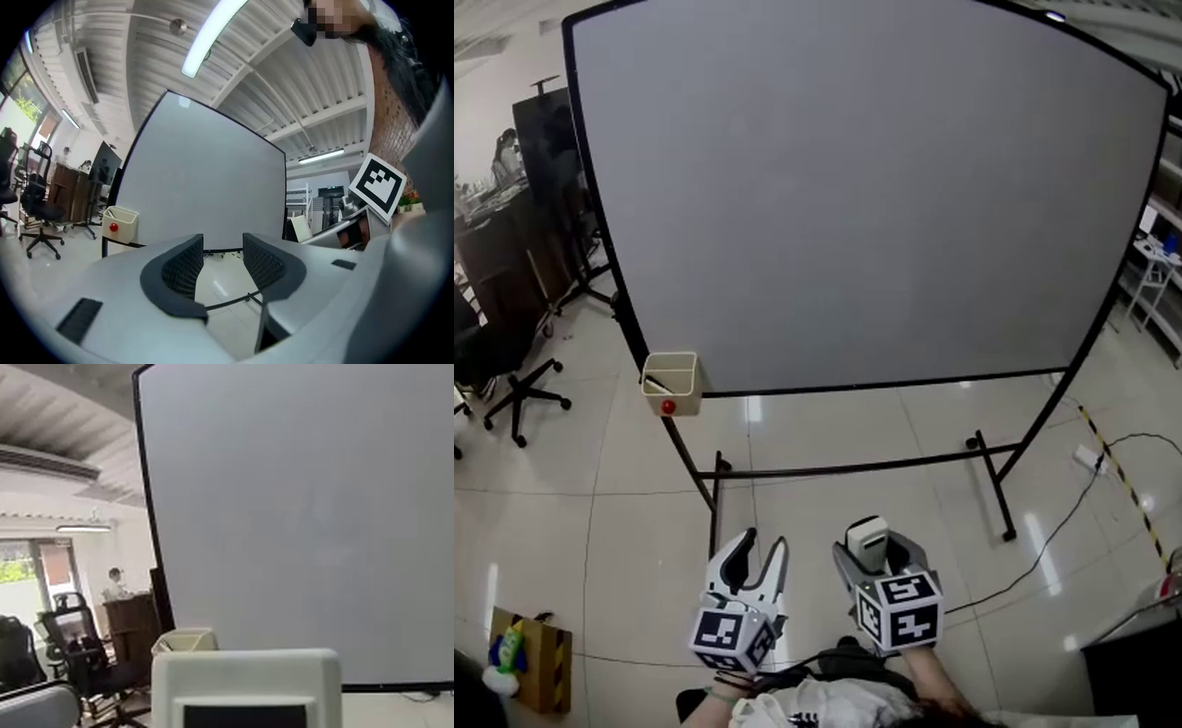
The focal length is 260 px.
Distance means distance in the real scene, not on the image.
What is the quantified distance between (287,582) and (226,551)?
0.499 feet

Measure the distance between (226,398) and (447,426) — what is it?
0.435m

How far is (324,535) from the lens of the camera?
1.569 feet

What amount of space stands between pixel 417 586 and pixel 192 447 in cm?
54.7

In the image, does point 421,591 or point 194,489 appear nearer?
point 421,591

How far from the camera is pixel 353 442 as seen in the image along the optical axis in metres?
0.459

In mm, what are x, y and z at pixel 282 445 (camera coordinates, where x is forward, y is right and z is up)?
(518, 104, 197)

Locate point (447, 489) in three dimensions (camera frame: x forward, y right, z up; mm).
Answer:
(381, 368, 118)

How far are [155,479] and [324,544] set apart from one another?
1.443 ft

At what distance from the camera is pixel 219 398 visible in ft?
1.934

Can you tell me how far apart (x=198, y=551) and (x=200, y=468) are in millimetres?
185

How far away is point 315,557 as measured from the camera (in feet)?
1.590

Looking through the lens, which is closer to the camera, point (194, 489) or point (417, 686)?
point (417, 686)

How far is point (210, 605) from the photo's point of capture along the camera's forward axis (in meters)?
0.599

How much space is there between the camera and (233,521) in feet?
1.871

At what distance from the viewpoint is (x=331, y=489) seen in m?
0.474

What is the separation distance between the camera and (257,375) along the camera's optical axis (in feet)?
1.792

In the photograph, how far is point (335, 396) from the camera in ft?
1.554

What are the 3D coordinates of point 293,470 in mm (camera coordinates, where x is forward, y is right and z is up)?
(508, 122, 147)

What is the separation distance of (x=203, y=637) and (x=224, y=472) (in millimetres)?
366
